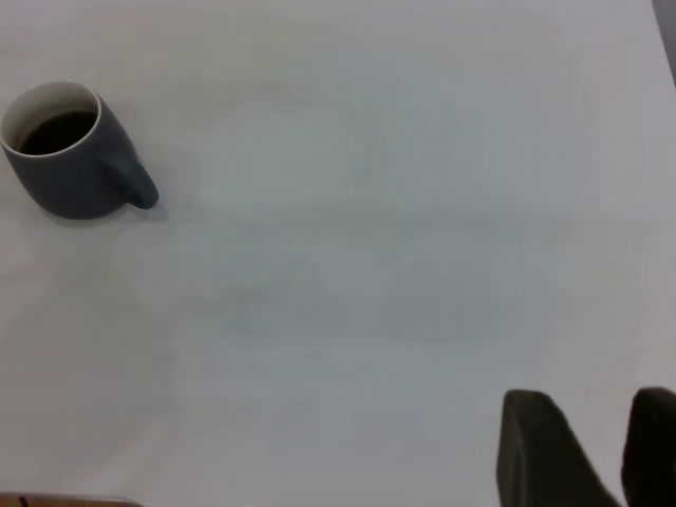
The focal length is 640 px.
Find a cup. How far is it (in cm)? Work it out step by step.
Location: (69, 169)
Edges: (35, 86), (104, 214)
Size in the image = √((104 - 35)² + (214 - 86)²) = 145 px
True size ≈ 11.6 cm
Distance = focal length · true size / size in the image = 640 · 11.6 / 145 = 51.2 cm
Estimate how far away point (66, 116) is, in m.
0.544
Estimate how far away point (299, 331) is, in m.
0.516
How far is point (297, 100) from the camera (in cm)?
63.4
